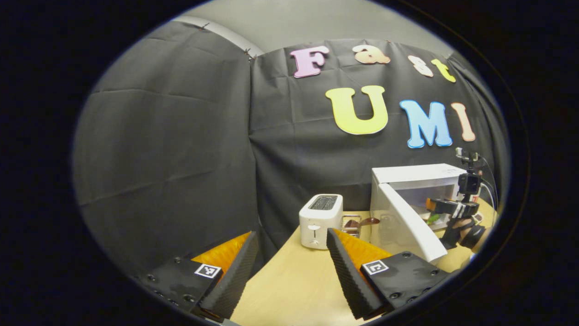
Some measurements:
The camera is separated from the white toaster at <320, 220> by 45.0 cm.
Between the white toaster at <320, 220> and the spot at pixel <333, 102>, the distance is 73.7 cm.
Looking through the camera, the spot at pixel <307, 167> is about 84.3 cm away.
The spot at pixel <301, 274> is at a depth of 33.4 cm.
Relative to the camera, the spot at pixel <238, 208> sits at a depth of 75.8 cm.
